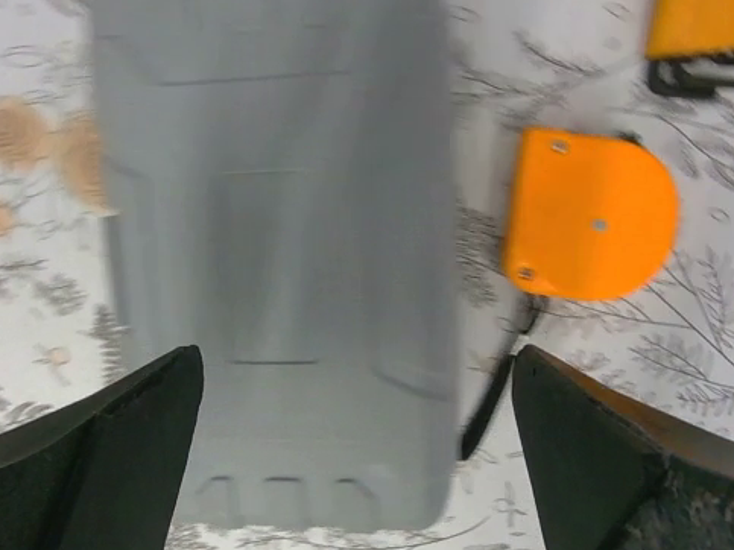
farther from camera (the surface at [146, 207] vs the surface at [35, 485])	The surface at [146, 207]
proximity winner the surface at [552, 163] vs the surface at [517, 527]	The surface at [552, 163]
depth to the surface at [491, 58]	22.4 centimetres
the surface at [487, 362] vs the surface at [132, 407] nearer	The surface at [132, 407]
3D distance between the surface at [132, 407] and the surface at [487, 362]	16.8 centimetres
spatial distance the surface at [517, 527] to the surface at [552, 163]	15.6 centimetres
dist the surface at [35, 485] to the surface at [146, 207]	13.6 centimetres
